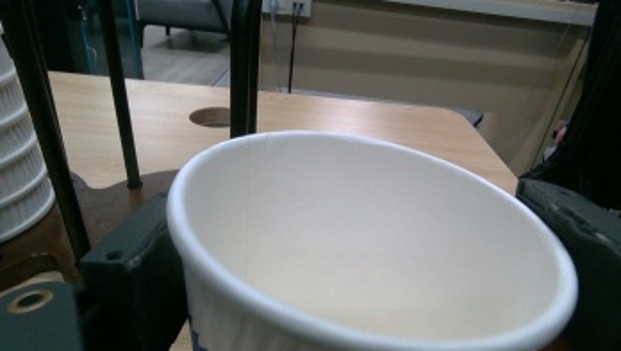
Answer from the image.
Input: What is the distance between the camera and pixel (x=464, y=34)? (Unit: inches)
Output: Approximately 54.7 inches.
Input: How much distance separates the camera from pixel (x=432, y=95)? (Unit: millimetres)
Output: Approximately 1508 millimetres.
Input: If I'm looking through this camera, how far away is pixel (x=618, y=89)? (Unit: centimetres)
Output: Depth: 104.5 centimetres.
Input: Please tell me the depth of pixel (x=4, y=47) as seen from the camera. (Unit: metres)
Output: Roughly 0.170 metres.
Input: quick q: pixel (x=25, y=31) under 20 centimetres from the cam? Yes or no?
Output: yes
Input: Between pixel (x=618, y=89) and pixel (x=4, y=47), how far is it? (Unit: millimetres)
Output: Roughly 1336 millimetres in a straight line.
